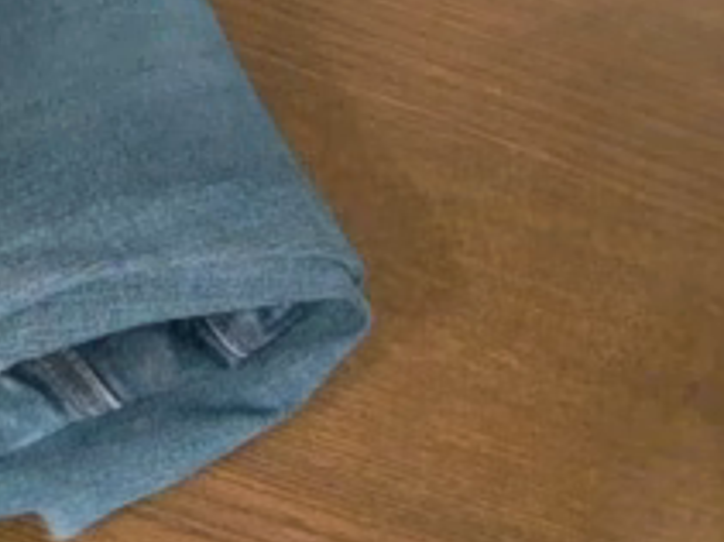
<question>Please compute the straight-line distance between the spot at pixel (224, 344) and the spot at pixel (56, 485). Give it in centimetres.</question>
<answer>~6.6 centimetres.</answer>
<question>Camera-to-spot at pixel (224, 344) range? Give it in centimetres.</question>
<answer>~33.7 centimetres.</answer>
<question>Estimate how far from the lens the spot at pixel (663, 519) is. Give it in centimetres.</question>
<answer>~36.4 centimetres.</answer>
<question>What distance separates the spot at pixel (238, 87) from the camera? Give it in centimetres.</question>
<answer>~35.2 centimetres.</answer>
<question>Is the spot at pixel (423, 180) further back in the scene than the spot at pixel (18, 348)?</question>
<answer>Yes.</answer>
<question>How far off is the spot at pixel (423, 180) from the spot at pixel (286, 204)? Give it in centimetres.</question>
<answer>~8.6 centimetres.</answer>
